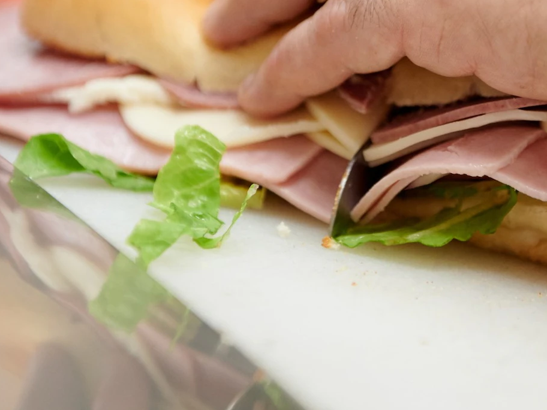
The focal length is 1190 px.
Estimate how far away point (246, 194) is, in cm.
30.2
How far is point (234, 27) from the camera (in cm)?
31.9
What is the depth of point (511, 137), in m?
0.287
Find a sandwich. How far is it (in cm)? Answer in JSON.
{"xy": [480, 153], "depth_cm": 28.3}
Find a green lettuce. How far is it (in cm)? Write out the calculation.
Pixel: (170, 189)
Endpoints: (20, 152), (258, 206)
Apparent size = sqrt((258 - 20)^2 + (206 - 152)^2) = 244 px
True size: about 6.0 cm
Depth = focal length * true size / apparent size = 1190 * 6.0 / 244 = 29.3 cm
